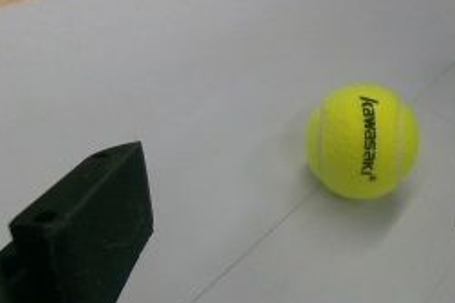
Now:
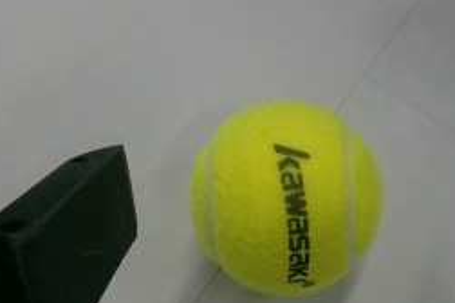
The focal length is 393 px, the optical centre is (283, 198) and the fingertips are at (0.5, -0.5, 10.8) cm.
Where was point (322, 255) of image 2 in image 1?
[381, 156]
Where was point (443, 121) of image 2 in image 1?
out of view
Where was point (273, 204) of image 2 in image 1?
[358, 123]
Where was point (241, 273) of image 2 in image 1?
[334, 167]
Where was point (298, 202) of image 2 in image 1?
[371, 123]
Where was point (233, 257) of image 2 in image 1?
[332, 155]
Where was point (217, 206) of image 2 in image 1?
[326, 126]
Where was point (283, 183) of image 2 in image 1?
[363, 113]
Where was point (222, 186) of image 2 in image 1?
[330, 115]
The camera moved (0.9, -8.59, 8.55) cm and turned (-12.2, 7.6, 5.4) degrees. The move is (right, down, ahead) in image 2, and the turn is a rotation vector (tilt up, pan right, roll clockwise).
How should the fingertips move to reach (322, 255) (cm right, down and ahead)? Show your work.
In image 1: (381, 156)
Lens distortion: small
Without the rotation = (381, 156) rotated by (12.2, -7.6, -5.4) degrees = (322, 63)
Disparity in y = 63 - 255 = -192 px
Pixels from centre = 63 - 198 = -135 px
Depth = (focal length × move down - pixels from centre × move ahead) / disparity = (393 × (-8.59) - (-135) × 8.55) / (-192) = (-3375.87 - (-1154.25)) / (-192) = -2221.62 / (-192) = 11.6 cm
Right of the camera = (x - centre x) × depth / focal length = (322 - 283) × 11.6 / 393 = 1.2 cm
Down from the camera = (y - centre y) × depth / focal length = (255 - 198) × 11.6 / 393 = 1.7 cm
Offset = (right, down, depth) - fingertips = (1.2, 1.7, 11.6) - (0.5, -0.5, 10.8) = (0.7, 2.2, 0.8) cm
Between the fingers? no
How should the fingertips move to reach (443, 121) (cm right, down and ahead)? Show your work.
In image 1: out of view, so can't triangulate
Depth by eye ≈ 21.7 cm
Right of the camera = (x - centre x) × depth / focal length = (443 - 283) × 21.7 / 393 = 8.8 cm
Down from the camera = (y - centre y) × depth / focal length = (121 - 198) × 21.7 / 393 = -4.3 cm
Offset = (right, down, depth) - fingertips = (8.8, -4.3, 21.7) - (0.5, -0.5, 10.8) = (8.3, -3.8, 10.9) cm
Between the fingers? no
